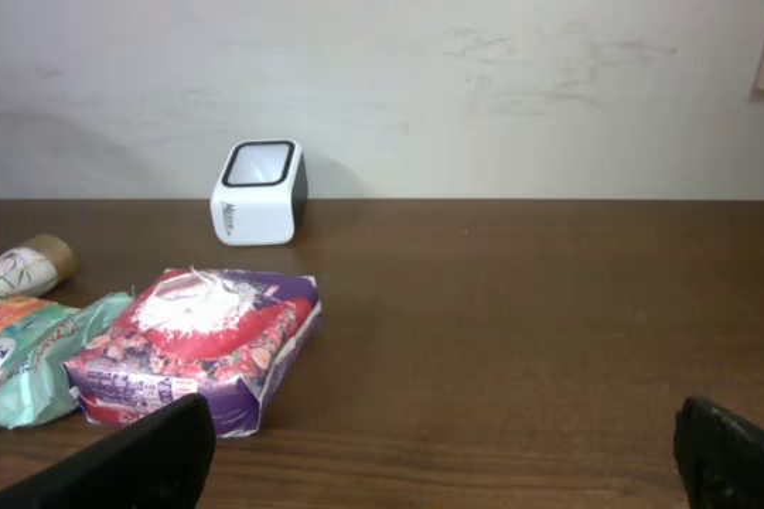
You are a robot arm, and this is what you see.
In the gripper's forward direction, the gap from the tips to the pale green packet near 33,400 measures 15cm.
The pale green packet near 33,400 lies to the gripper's left.
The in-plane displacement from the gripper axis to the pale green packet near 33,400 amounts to 25cm to the left and 13cm down.
